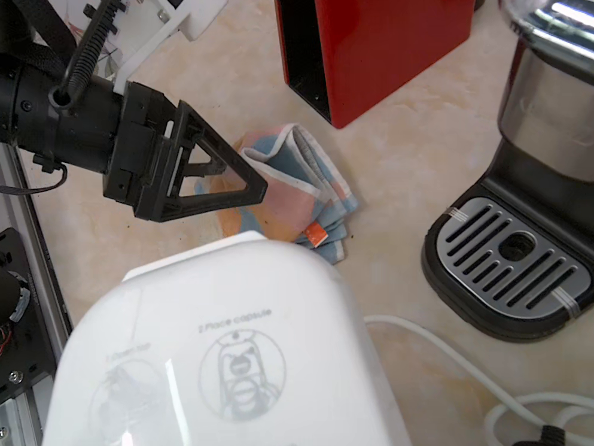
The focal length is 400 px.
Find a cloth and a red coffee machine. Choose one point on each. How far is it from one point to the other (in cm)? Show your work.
Cloth: pixel (305, 209), depth ≈ 35.2 cm
Red coffee machine: pixel (372, 0), depth ≈ 35.2 cm
Offset in the image plane ≈ 18.2 cm
Depth offset = 35.2 - 35.2 = 0.0 cm
Total distance = √(offset in the image plane² + depth offset²) = √(18.2² + 0.0²) = 18.2 cm
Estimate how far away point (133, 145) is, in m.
0.24
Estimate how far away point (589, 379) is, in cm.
28.6
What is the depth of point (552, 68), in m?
0.16
